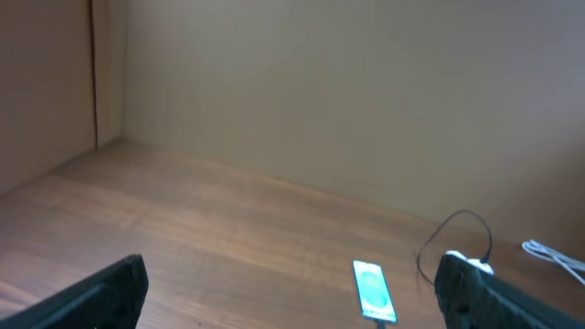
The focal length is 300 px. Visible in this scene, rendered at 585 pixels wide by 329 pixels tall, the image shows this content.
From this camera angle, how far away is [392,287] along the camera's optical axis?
2.113ft

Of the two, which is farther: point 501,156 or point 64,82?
point 501,156

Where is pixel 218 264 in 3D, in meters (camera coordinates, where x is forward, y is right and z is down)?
(0.582, -0.148, 0.196)

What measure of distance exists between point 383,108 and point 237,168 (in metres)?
0.476

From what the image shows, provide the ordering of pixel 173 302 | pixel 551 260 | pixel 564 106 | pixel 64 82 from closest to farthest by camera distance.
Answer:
pixel 173 302
pixel 64 82
pixel 564 106
pixel 551 260

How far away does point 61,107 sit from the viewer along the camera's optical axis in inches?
26.81

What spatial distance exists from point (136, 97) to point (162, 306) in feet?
2.130

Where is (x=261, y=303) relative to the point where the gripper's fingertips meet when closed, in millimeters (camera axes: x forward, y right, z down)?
(434, -55, 215)

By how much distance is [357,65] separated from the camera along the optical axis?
0.787 meters

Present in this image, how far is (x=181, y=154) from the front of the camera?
93.1 centimetres

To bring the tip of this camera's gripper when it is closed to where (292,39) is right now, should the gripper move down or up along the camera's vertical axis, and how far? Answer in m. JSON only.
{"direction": "up", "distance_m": 0.363}

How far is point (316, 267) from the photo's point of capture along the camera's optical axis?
2.113 feet

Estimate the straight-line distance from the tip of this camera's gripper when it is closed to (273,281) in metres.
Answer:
0.523

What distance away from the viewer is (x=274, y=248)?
2.179ft

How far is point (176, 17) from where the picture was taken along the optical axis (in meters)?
0.779

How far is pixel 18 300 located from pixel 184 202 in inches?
13.44

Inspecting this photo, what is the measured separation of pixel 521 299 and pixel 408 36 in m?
0.807

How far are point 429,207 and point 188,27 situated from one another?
89.2cm

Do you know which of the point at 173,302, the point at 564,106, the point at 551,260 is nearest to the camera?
the point at 173,302

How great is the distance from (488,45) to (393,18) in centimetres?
24.9

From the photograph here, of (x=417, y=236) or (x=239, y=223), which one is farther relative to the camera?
(x=417, y=236)

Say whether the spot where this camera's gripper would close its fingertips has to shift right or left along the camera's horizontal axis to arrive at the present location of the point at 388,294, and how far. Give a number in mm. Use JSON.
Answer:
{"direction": "right", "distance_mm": 203}

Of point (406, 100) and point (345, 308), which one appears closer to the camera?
point (345, 308)

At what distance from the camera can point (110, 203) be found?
65.8 cm

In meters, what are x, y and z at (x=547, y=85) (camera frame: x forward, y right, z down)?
(0.762, 0.663, -0.208)

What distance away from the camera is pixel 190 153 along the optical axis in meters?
0.949

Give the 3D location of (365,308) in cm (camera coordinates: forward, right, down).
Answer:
(57.2, 14.0, 27.8)
